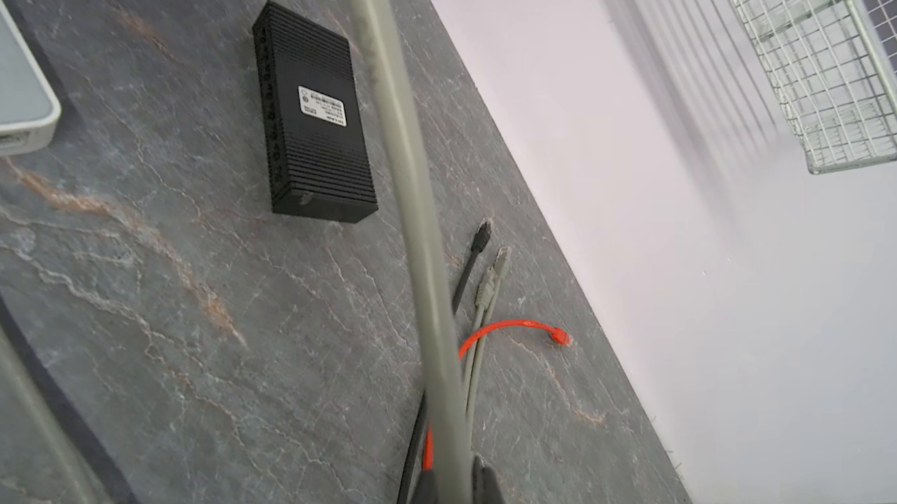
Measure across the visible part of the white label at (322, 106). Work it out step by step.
Actual size ≈ 3.3 cm
Edges: (299, 98), (345, 115)
Size in the image = √((345 - 299)² + (115 - 98)²) = 49 px
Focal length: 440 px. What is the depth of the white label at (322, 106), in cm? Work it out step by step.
Distance = focal length · actual size / size in the image = 440 · 3.3 / 49 = 29.6 cm
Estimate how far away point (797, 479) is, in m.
0.565
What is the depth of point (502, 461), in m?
0.358
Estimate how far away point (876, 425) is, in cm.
50.2
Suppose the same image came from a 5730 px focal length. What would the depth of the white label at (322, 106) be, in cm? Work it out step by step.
Distance = focal length · actual size / size in the image = 5730 · 3.3 / 49 = 385.9 cm
